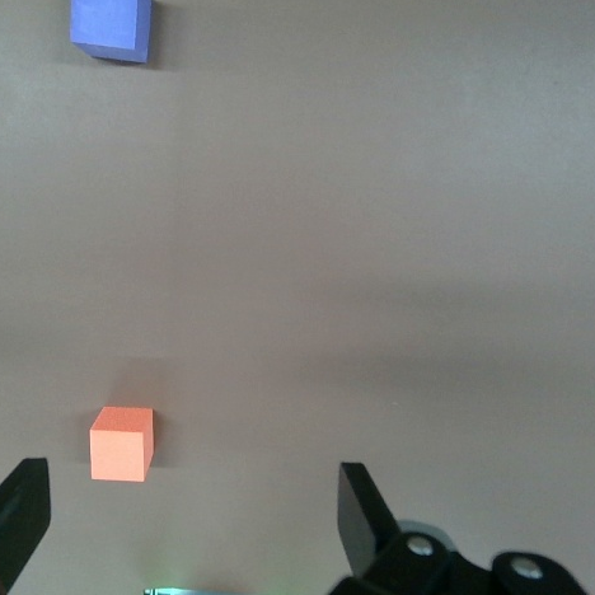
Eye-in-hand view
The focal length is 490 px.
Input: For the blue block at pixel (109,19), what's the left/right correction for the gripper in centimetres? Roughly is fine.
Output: left 10
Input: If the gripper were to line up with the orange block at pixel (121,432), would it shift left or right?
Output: left
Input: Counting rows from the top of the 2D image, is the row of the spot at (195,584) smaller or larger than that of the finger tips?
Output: larger
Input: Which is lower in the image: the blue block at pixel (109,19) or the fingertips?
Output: the fingertips
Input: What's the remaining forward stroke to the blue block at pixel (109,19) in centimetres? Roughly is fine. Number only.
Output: 31
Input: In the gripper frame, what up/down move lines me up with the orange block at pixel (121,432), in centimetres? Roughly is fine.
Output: down 14
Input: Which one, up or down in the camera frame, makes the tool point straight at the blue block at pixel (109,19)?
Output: up
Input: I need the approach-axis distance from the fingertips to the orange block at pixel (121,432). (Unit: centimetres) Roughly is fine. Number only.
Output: 37
